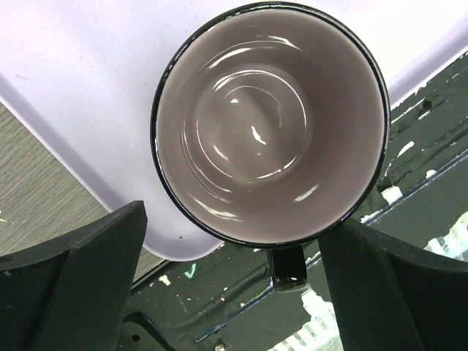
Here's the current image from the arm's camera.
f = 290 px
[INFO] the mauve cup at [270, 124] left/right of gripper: Right.
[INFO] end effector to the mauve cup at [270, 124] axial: 1.0 in.
